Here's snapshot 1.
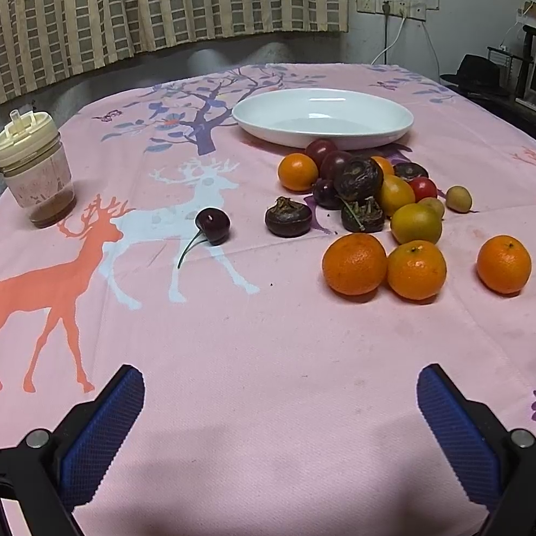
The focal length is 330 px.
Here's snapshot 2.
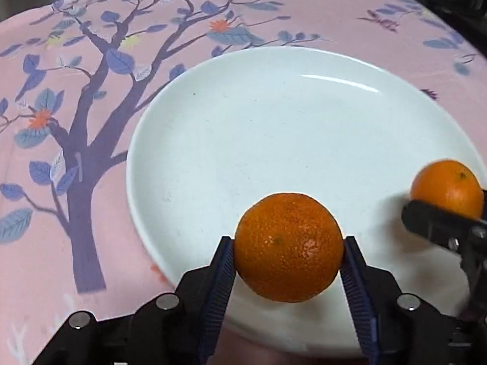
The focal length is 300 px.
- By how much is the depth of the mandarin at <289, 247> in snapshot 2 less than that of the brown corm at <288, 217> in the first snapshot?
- 15.4cm
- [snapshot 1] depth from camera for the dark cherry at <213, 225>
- roughly 25.6cm
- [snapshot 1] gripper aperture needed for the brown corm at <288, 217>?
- roughly 3.8cm
